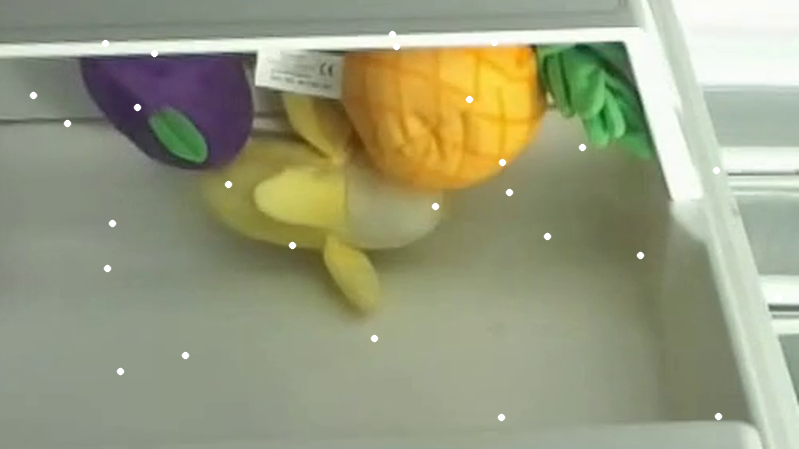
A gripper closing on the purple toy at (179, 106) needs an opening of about 7.1 cm.
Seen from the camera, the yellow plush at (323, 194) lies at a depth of 58.7 cm.
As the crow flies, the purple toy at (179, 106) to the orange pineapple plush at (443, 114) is 12.7 cm.
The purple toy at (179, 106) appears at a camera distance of 54.8 cm.
